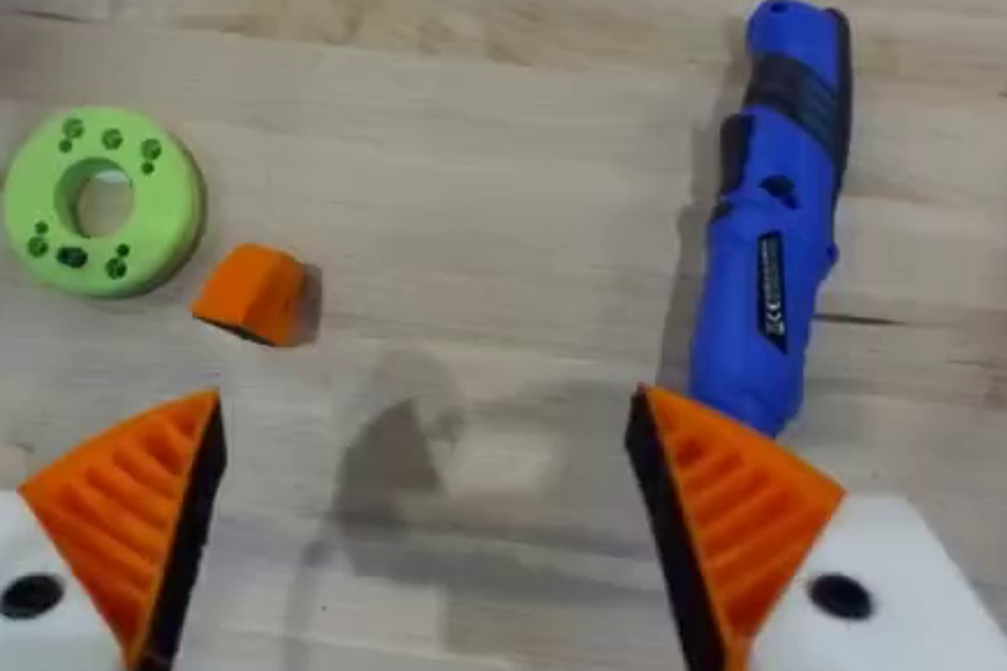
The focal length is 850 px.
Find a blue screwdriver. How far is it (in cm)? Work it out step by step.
Position in the image: (772, 220)
Edges: (716, 204), (832, 228)
Size in the image = sqrt((832 - 716)^2 + (228 - 204)^2) = 118 px
Physical size ≈ 4.8 cm
Depth = focal length * physical size / size in the image = 850 * 4.8 / 118 = 34.6 cm
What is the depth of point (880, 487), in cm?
38.4
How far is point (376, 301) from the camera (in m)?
0.401
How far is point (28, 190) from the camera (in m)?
0.391
